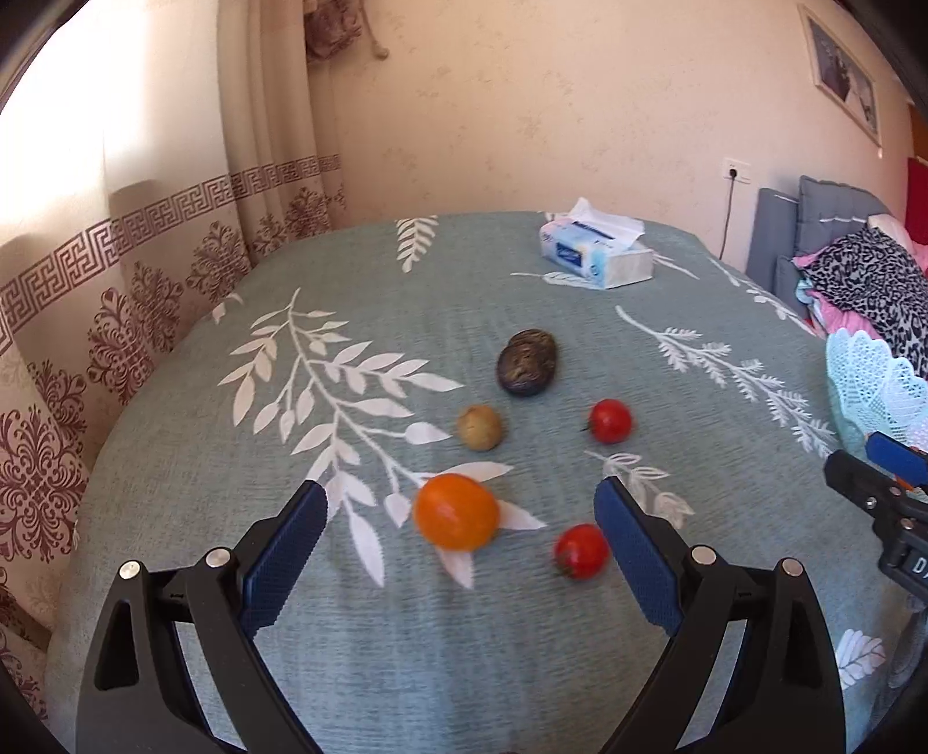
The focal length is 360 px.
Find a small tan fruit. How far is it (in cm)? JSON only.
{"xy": [478, 422], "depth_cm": 20.7}
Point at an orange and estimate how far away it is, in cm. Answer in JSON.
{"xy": [456, 511], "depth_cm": 15.4}
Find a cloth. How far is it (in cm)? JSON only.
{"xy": [224, 187], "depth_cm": 40.4}
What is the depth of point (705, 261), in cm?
45.8
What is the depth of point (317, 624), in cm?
13.0
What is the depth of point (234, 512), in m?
0.177
